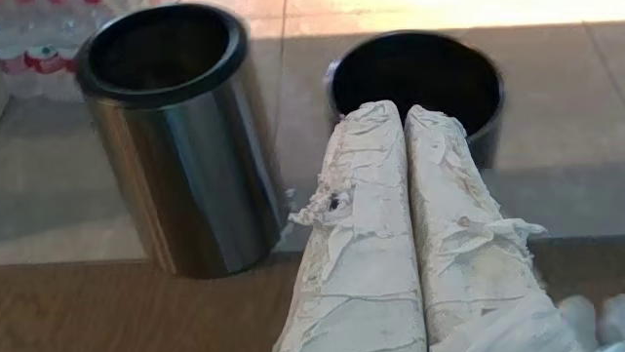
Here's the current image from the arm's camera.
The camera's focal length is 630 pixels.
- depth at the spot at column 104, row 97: 70.6 centimetres
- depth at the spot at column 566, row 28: 125.8 centimetres
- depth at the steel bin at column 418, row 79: 79.0 centimetres
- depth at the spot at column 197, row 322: 87.0 centimetres
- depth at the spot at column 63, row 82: 118.1 centimetres
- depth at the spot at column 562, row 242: 90.5 centimetres
